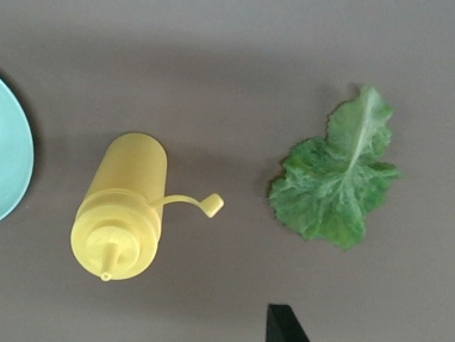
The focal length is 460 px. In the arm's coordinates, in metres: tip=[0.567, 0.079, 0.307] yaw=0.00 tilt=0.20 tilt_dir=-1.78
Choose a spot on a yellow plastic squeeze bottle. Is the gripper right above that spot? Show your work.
Yellow plastic squeeze bottle: pixel (117, 228)
Going straight down, the gripper lands at: (164, 112)
Gap right in the image ≈ -0.027 m
Gap up in the image ≈ -0.040 m
Image right, in the arm's axes = (cos(yaw), sin(yaw)) = (cos(0.00), sin(0.00)) = (1.000, 0.000)
Image up, in the arm's axes = (-sin(yaw), cos(yaw)) = (0.000, 1.000)
Move = gap right × image right + gap up × image up = -0.027 × (1.000, 0.000) + (-0.040) × (0.000, 1.000) = (-0.027, -0.040) m
Goal = tip + move = (0.567, 0.079) + (-0.027, -0.040) = (0.540, 0.039) m
Length of the move = √((-0.027)² + (-0.040)²) = 0.048 m
Lined up (within 0.02 m)? 0.048 ≥ 0.02, so no
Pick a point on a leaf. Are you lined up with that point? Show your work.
Leaf: pixel (336, 180)
Going straight down, the gripper lands at: (164, 112)
Gap right in the image ≈ 0.171 m
Gap up in the image ≈ -0.065 m
Image right, in the arm's axes = (cos(yaw), sin(yaw)) = (cos(0.00), sin(0.00)) = (1.000, 0.000)
Image up, in the arm's axes = (-sin(yaw), cos(yaw)) = (0.000, 1.000)
Move = gap right × image right + gap up × image up = 0.171 × (1.000, 0.000) + (-0.065) × (0.000, 1.000) = (0.171, -0.065) m
Goal = tip + move = (0.567, 0.079) + (0.171, -0.065) = (0.738, 0.014) m
Length of the move = √(0.171² + (-0.065)²) = 0.183 m
Lined up (within 0.02 m)? 0.183 ≥ 0.02, so no
